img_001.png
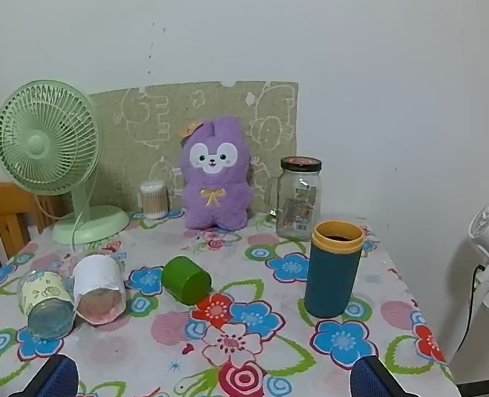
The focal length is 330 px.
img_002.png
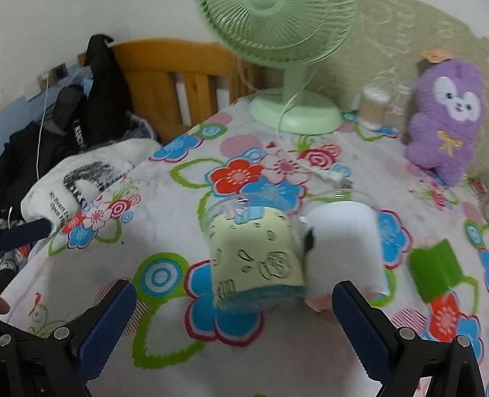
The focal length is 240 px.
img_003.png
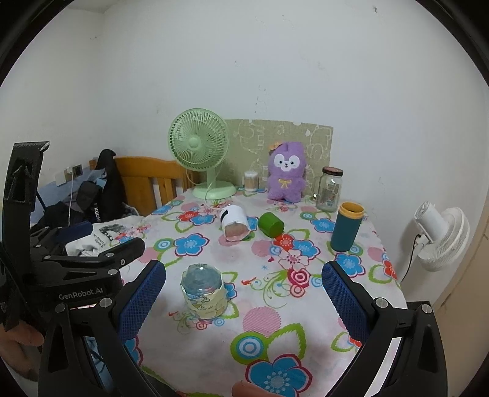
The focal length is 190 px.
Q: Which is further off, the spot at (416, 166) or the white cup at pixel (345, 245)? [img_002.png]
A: spot at (416, 166)
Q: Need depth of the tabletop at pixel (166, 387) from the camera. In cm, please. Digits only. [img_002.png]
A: 13.0
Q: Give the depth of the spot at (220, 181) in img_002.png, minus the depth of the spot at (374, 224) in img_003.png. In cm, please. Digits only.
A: -39.0
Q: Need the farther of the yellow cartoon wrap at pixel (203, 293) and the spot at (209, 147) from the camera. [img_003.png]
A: spot at (209, 147)
